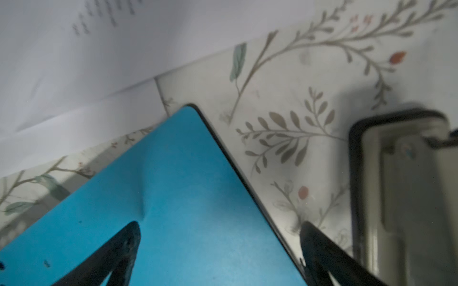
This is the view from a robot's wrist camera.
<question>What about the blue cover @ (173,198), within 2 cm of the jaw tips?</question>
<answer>No</answer>
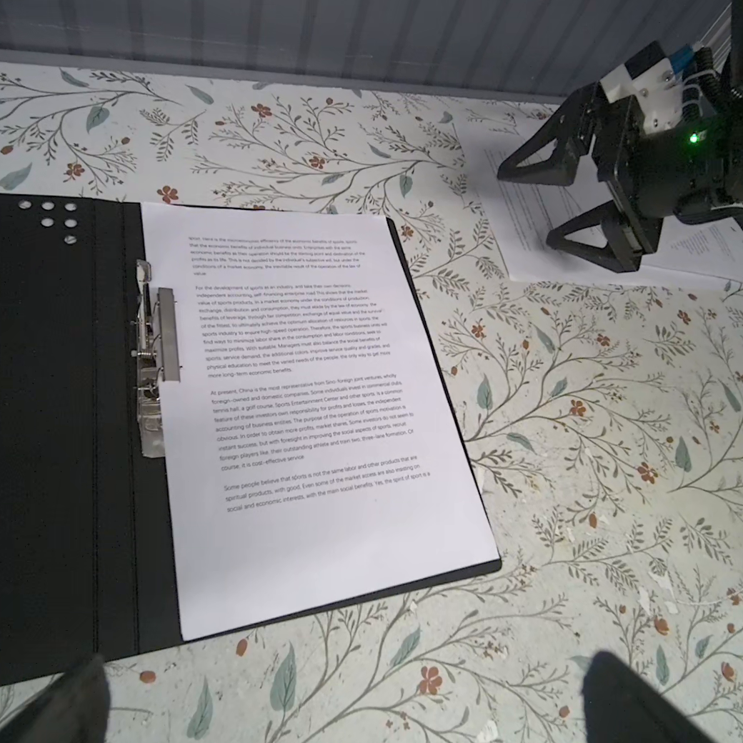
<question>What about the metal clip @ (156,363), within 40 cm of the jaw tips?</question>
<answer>Yes</answer>
